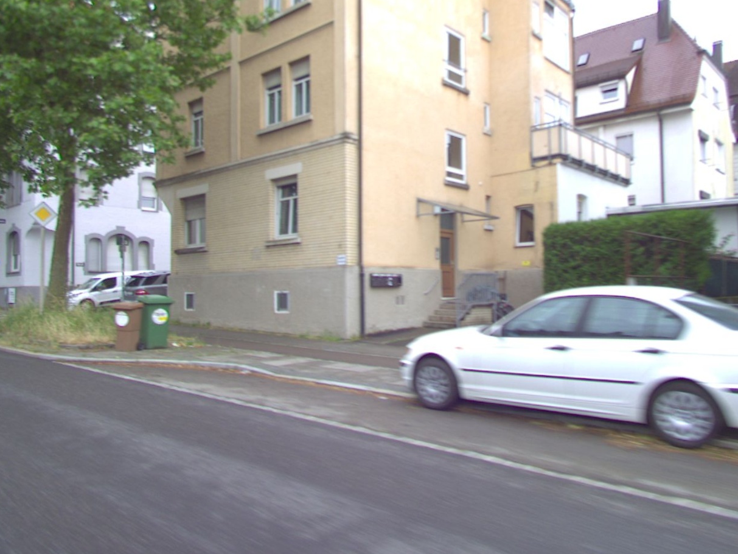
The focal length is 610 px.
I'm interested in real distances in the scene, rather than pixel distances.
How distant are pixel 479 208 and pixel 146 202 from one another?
2669 cm

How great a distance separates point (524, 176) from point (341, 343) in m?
9.04

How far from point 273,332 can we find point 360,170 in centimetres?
519

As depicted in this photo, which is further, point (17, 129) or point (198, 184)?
point (198, 184)

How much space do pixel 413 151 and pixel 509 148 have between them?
442 cm

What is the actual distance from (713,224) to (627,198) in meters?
9.19

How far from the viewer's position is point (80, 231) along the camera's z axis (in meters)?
32.4

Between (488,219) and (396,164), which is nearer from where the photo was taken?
(396,164)

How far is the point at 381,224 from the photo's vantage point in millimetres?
16697

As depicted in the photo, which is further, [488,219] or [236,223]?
[488,219]

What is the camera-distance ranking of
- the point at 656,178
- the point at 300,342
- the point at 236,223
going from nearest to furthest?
the point at 300,342, the point at 236,223, the point at 656,178

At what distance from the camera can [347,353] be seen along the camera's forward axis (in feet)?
43.8

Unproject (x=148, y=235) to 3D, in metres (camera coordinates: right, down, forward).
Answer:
(-12.57, -2.33, 35.15)

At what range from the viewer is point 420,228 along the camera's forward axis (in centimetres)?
1796

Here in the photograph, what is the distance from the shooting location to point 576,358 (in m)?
5.95

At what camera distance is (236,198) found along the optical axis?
62.4 feet

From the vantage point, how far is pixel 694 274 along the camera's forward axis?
1495cm

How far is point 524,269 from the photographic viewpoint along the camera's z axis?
65.8 feet

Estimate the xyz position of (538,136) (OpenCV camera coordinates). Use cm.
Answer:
(560, -451, 1974)

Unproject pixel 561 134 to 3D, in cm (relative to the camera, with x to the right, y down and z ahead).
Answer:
(619, -445, 1923)

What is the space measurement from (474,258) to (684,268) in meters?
6.76

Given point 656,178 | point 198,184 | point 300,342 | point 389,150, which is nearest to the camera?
point 300,342

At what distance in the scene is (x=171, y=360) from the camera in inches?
429
